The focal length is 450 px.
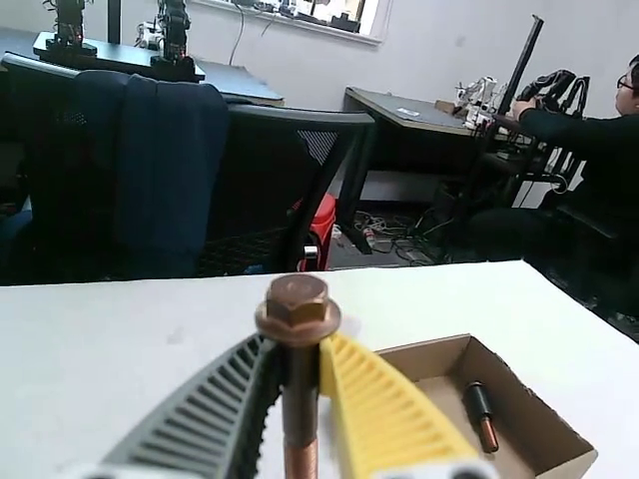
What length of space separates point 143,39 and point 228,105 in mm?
1105

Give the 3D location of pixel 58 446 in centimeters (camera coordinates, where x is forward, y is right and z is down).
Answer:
(33.2, -19.4, 15.3)

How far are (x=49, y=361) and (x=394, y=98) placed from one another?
122.32 inches

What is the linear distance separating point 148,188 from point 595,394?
612 millimetres

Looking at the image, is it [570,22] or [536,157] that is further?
[570,22]

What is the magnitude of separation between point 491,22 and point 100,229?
3.38m

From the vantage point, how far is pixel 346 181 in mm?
3522

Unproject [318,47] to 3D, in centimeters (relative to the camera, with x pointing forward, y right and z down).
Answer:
(286.1, -2.3, -122.1)

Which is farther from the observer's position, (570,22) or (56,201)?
(570,22)

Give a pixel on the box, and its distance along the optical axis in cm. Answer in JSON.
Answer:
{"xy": [548, 452], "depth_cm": 42.1}

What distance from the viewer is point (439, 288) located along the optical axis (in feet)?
2.22

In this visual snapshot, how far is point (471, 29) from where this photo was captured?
3207 mm

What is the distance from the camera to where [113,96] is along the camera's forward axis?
0.55 metres

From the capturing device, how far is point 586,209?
205.8cm

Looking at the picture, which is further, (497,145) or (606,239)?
(497,145)

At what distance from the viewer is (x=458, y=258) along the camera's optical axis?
2589 mm

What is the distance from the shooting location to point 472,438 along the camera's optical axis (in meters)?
0.44

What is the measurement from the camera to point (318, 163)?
2.705 feet
